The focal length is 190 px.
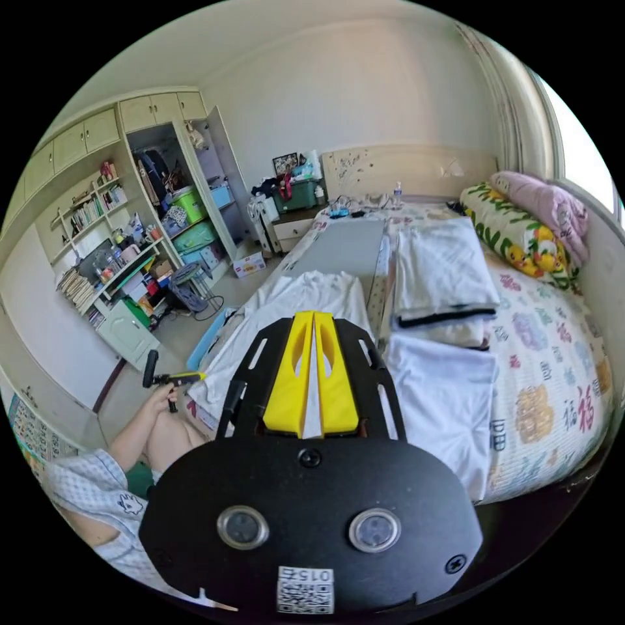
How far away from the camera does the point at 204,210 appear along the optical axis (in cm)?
206.6

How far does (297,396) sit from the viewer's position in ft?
0.232

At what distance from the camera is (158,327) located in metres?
2.199

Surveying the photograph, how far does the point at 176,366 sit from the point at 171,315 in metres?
1.153

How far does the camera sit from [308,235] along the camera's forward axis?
150.9 cm

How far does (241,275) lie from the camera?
94.00 inches

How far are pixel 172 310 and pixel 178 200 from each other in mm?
1537

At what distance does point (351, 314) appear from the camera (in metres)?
0.690

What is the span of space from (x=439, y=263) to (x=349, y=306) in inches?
14.51

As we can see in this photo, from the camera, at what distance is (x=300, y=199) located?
1.958m

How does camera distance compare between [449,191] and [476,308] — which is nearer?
[476,308]

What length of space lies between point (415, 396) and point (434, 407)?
0.061 metres

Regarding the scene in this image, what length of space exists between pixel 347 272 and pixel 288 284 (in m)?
0.322

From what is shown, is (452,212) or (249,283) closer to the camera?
(452,212)

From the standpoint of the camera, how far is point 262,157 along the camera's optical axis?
1898 mm

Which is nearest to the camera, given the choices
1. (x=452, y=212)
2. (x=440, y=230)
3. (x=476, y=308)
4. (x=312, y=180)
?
(x=476, y=308)

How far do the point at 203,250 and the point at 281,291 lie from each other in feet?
7.068

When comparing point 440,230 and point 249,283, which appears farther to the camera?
point 249,283

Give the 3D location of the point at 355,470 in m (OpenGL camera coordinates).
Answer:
(0.011, -0.042, -0.041)

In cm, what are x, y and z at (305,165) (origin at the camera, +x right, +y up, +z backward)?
(-11.2, 182.5, -172.5)

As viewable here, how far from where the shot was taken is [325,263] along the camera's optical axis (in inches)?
41.91

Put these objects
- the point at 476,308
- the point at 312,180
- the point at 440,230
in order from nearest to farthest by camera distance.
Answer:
the point at 476,308, the point at 440,230, the point at 312,180

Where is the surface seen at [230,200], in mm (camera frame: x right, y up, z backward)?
(-1377, 1949, -2447)
